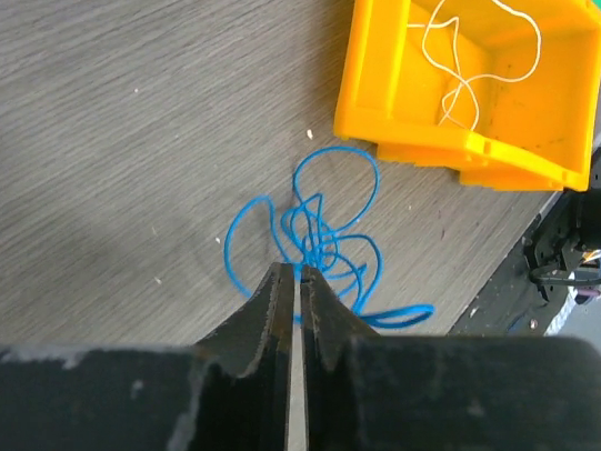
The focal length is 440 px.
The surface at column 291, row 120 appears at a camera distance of 240 mm.
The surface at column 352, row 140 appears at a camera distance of 267 mm.
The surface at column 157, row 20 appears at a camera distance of 194 mm.
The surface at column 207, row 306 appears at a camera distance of 217 mm.
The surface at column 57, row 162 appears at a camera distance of 175 mm.
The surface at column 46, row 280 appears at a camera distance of 175 mm.
